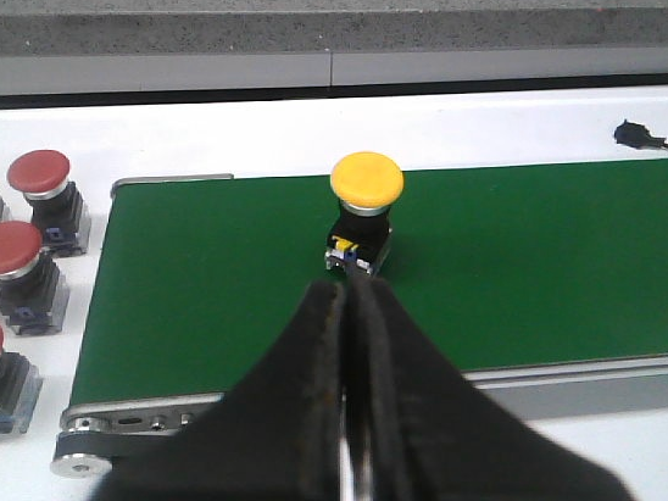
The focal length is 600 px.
Input: Reading across the image the way English is read, which one comes later, the yellow button at (366, 178) or the red button at (39, 171)?
Output: the yellow button
Input: Suppose a toss meant for the yellow button at (366, 178) hit the red button at (39, 171) instead. Did it go wide to the left or right of the target, as seen by the camera?
Output: left
